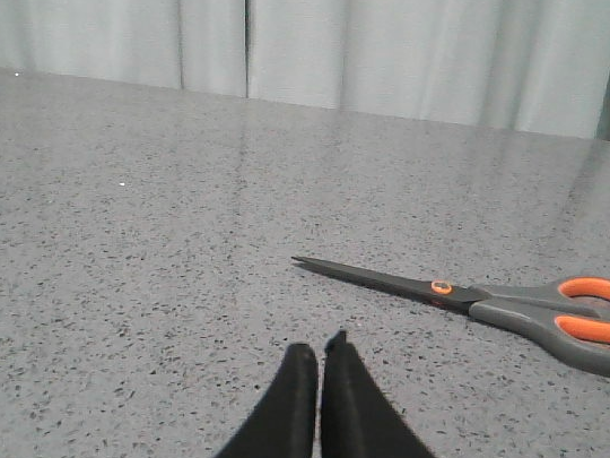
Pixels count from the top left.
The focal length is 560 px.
approach-axis distance from the jaw tips to the scissors ... 13.8 cm
the scissors left-right relation to gripper ... right
